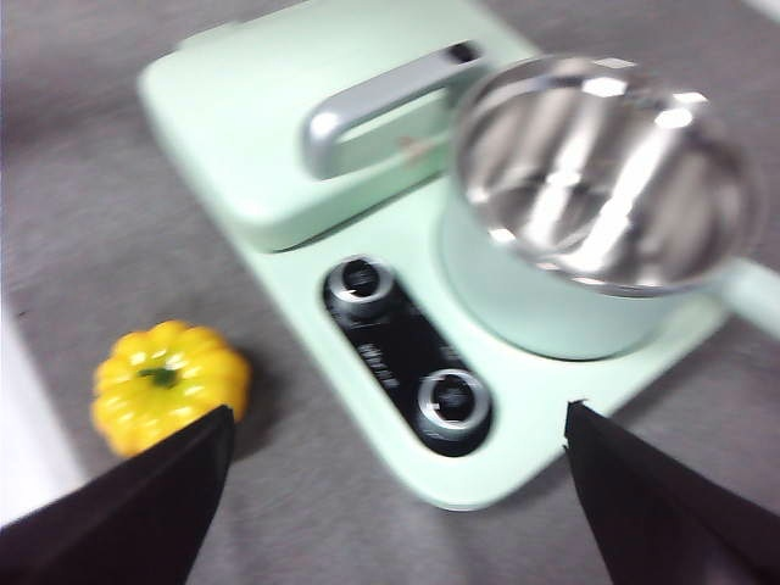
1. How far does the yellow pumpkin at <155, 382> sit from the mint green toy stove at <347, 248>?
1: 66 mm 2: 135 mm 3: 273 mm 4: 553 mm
2
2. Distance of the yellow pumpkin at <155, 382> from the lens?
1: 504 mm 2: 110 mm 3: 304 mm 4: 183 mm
3
